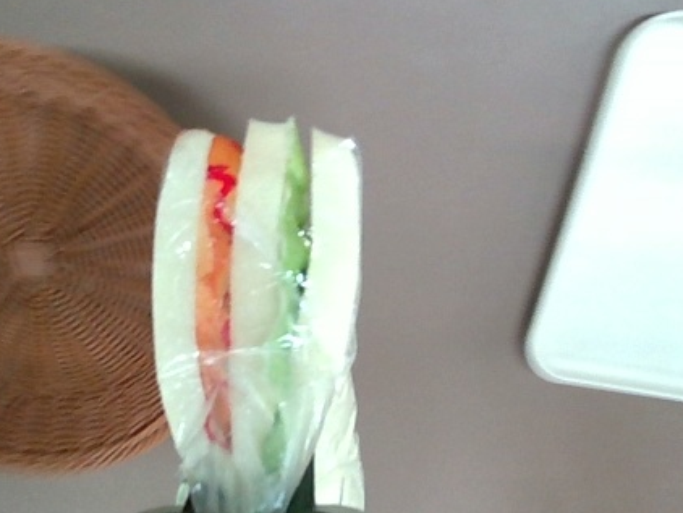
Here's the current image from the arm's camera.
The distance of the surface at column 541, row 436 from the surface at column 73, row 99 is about 422 mm.
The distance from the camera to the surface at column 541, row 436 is 505 mm.
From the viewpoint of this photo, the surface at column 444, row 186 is 430 mm away.
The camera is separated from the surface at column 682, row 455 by 512 mm.
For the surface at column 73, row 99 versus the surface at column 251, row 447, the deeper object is the surface at column 73, row 99.
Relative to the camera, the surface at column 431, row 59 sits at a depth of 400 mm.
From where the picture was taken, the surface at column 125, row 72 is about 400 mm away.
